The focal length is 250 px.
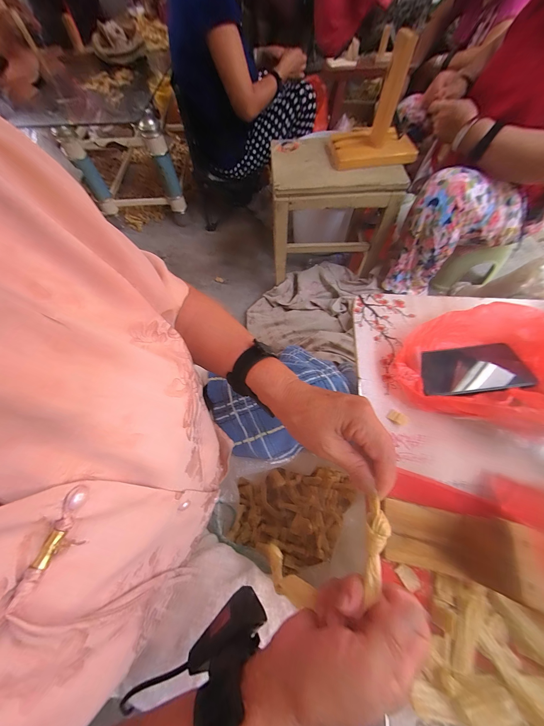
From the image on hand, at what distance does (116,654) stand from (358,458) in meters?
0.220

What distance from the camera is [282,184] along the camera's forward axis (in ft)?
2.287

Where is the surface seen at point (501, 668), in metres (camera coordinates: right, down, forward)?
(0.213, 0.283, 0.234)

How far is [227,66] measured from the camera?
0.883 metres

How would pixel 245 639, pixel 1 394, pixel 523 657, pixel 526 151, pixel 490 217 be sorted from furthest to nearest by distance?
1. pixel 490 217
2. pixel 526 151
3. pixel 523 657
4. pixel 245 639
5. pixel 1 394

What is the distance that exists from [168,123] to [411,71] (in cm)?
141.4

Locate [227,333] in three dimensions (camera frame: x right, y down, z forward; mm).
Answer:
(-51, -34, 290)

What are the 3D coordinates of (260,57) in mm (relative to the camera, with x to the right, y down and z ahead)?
(-46, -1243, 1030)

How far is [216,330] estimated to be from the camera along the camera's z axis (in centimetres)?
29.4

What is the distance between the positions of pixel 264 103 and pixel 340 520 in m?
1.414

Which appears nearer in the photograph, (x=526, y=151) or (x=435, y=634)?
(x=435, y=634)

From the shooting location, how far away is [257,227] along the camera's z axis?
1.288 meters

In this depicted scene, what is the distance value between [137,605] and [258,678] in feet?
0.329

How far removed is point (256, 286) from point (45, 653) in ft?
3.637

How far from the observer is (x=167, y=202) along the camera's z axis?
126.9cm

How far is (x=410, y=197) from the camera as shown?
133.6 cm

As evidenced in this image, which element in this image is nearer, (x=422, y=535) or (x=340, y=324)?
(x=422, y=535)

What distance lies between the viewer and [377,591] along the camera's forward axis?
196 millimetres

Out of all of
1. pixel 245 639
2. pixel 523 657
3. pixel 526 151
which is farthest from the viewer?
pixel 526 151

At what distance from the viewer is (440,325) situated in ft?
1.332

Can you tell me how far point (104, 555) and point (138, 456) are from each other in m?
0.062

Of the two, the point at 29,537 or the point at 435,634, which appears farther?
the point at 435,634

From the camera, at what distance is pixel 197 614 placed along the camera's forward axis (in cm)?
29.2
